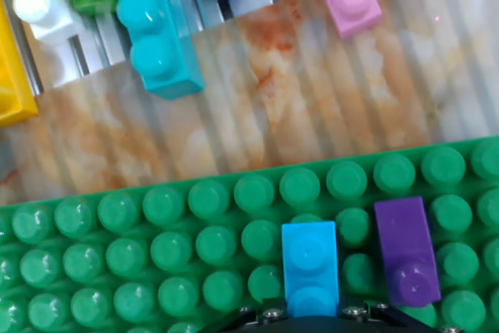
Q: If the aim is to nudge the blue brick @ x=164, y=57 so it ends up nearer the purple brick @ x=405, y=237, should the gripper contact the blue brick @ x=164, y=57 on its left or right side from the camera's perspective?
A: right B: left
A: B
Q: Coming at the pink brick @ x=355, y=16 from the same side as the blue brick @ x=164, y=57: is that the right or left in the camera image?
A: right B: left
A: B
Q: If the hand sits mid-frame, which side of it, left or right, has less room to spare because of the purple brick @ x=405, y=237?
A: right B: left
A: A
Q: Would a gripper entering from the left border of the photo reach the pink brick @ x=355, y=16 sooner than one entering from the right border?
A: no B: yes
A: A
